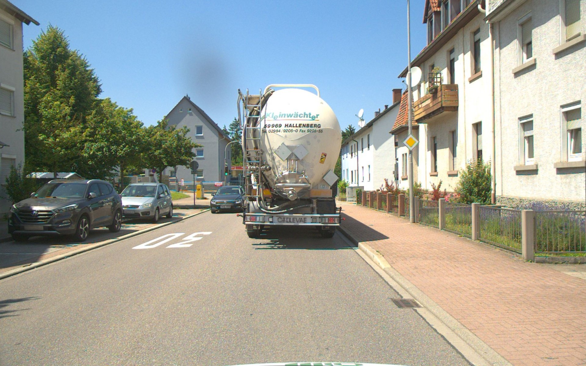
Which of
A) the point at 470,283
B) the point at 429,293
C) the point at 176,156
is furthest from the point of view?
the point at 176,156

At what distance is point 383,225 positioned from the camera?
53.9 ft

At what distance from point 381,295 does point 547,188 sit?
9312mm

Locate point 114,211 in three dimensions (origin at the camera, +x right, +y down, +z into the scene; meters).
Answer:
(-5.87, 0.96, 15.80)

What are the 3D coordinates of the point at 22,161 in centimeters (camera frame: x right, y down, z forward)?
(-1210, -79, 2165)

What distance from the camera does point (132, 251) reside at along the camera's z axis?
38.7ft

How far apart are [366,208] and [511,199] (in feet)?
35.4

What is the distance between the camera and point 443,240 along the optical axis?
39.1 feet

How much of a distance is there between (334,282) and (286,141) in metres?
4.52

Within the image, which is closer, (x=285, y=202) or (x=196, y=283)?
(x=196, y=283)

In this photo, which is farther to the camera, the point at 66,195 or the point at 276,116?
the point at 66,195

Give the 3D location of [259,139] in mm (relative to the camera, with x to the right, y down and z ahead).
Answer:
(-907, -921, 11629)

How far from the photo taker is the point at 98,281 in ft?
26.8

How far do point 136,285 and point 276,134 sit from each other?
5.08 metres

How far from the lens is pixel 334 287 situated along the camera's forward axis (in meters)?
7.40

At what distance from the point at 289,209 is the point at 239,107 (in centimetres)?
261

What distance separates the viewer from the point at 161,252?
11.5 metres

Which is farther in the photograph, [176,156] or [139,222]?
[176,156]

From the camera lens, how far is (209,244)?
12.5m

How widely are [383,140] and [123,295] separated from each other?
37057 millimetres

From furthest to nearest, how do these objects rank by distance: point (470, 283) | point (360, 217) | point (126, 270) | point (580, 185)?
point (360, 217) > point (580, 185) > point (126, 270) > point (470, 283)

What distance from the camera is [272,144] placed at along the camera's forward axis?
38.2ft

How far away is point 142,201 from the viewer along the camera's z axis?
20.0 meters
